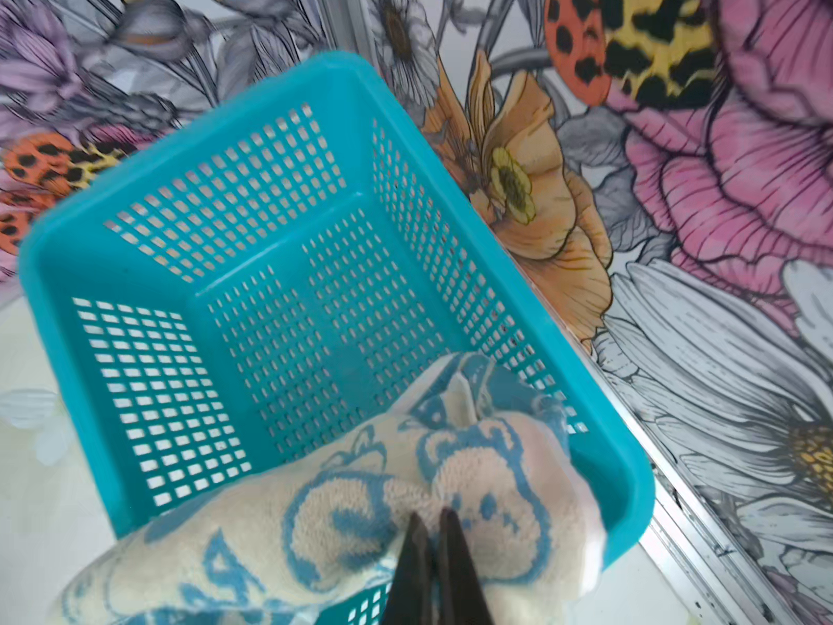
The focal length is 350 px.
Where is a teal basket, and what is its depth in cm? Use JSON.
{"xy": [254, 280], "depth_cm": 32.7}
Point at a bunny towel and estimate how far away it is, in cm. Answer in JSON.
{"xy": [275, 545], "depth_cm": 9.9}
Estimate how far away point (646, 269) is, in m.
0.220
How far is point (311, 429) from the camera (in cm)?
29.7
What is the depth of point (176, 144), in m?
0.239
